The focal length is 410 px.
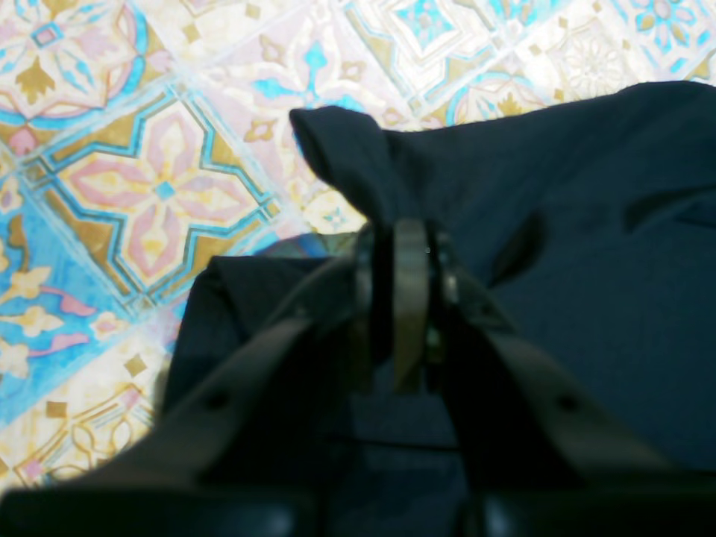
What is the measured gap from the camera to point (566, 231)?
0.728 feet

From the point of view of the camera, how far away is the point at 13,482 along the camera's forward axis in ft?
0.61

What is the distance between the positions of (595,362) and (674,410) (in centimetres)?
6.2

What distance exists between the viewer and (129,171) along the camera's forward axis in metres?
0.21

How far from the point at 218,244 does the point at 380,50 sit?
148 mm

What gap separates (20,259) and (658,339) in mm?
339

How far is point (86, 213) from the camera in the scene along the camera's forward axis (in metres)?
0.20

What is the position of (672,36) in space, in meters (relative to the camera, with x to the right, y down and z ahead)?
(0.243, -0.180, 0.288)

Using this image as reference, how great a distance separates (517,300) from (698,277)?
0.13m

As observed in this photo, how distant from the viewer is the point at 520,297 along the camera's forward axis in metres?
0.22

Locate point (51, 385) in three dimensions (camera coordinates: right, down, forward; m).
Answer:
(-0.135, 0.052, 0.193)

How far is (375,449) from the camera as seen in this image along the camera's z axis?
193 mm

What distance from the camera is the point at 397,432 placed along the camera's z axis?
0.19 m

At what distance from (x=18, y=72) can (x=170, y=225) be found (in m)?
0.10

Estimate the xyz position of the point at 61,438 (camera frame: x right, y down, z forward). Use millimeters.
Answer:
(-129, 75, 190)

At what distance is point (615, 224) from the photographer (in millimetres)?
229

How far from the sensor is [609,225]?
0.23 metres

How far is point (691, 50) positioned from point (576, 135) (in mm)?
176
